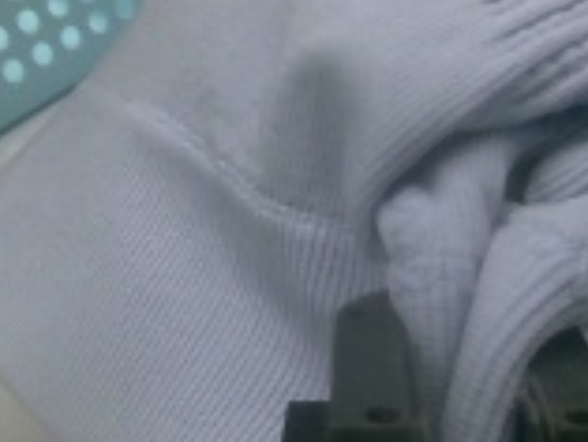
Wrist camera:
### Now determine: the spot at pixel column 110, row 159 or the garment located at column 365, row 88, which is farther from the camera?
Of the spot at pixel column 110, row 159 and the garment located at column 365, row 88, the more remote from the camera is the spot at pixel column 110, row 159.

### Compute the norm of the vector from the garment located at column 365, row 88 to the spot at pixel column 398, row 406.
The distance from the garment located at column 365, row 88 to the spot at pixel column 398, row 406 is 4.3 cm.

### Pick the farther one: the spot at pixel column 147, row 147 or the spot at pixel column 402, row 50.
Between the spot at pixel column 147, row 147 and the spot at pixel column 402, row 50, the one lying at greater depth is the spot at pixel column 147, row 147.

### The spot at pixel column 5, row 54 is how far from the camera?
The spot at pixel column 5, row 54 has a depth from the camera of 35.4 cm.

